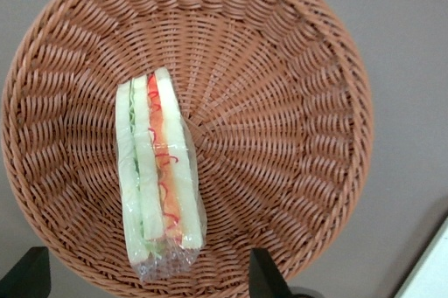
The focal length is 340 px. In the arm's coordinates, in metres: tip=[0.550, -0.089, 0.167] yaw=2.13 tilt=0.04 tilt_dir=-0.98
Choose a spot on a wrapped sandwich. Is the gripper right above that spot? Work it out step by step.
Wrapped sandwich: at (157, 171)
Where the gripper would land: (160, 214)
Error right in the picture ≈ -0.003 m
Error up in the picture ≈ 0.023 m
Picture right, in the arm's axes = (cos(yaw), sin(yaw)) = (cos(2.13), sin(2.13)) = (-0.531, 0.848)
Picture up, in the arm's axes = (-sin(yaw), cos(yaw)) = (-0.848, -0.531)
Move = error right * picture right + error up * picture up = -0.003 * (-0.531, 0.848) + 0.023 * (-0.848, -0.531) = (-0.018, -0.015) m
Target = tip + move = (0.550, -0.089) + (-0.018, -0.015) = (0.532, -0.104) m
Distance to move = sqrt((-0.018)^2 + (-0.015)^2) = 0.023 m
Lined up (within 0.02 m)? 0.023 >= 0.02, so no
